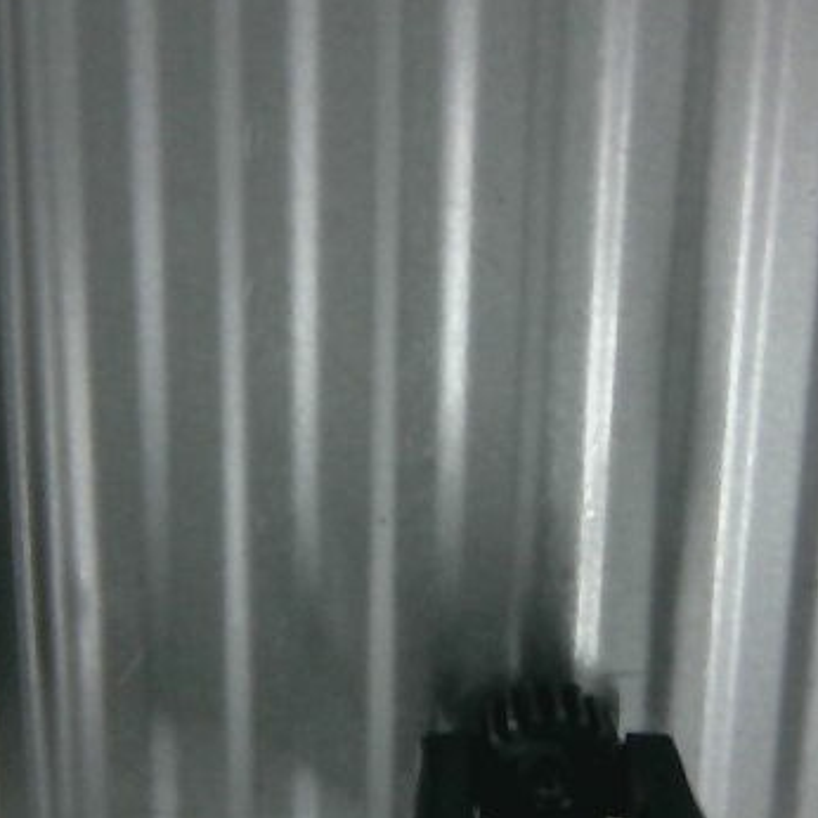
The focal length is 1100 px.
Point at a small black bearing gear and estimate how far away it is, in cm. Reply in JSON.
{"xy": [552, 769], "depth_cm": 14.8}
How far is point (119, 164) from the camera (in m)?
0.141
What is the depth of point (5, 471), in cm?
14.7
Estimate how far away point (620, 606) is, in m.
0.155
